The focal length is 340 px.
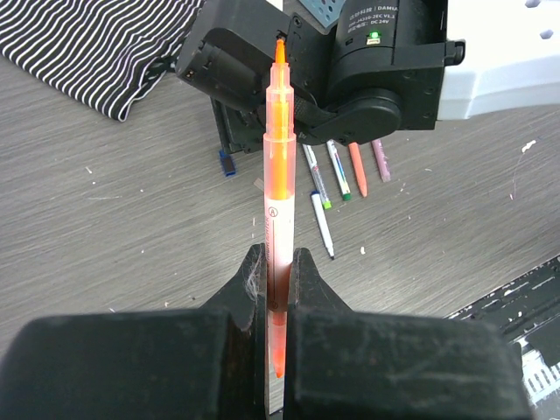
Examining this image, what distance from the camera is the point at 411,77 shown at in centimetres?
17.5

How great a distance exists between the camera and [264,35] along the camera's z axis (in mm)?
202

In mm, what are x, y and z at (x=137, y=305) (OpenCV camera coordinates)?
(-156, 103, 372)

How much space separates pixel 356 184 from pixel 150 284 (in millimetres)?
277

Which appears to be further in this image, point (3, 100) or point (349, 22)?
point (3, 100)

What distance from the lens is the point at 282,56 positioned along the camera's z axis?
94 mm

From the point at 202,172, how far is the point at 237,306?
1.167 feet

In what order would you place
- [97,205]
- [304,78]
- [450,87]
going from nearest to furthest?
[450,87], [304,78], [97,205]

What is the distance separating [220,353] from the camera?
0.04 metres

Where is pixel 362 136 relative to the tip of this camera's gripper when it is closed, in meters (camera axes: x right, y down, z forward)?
(0.053, -0.064, 0.063)

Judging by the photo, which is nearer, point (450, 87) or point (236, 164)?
point (450, 87)

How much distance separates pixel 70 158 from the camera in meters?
0.40

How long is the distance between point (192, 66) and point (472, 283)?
0.41 m

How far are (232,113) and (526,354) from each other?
44.5 cm

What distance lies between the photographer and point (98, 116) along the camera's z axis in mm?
422

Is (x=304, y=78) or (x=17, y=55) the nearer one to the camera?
(x=304, y=78)

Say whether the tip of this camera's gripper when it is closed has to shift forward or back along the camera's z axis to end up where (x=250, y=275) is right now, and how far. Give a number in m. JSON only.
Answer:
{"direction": "back", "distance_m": 0.043}

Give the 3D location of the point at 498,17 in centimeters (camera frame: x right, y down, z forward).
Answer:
(10.7, -9.5, 16.6)

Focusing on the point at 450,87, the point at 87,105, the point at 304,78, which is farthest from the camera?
the point at 87,105

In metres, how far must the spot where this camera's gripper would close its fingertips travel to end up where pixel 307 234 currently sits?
0.27

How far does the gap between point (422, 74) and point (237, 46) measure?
105mm

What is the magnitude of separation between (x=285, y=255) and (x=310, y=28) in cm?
17.1

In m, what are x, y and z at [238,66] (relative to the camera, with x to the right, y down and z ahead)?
(-0.026, -0.092, 0.215)

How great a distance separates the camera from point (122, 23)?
446 millimetres

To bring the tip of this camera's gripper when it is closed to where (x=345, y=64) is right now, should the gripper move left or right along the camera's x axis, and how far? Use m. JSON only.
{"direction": "right", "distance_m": 0.038}

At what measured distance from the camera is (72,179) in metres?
0.40

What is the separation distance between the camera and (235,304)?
84mm
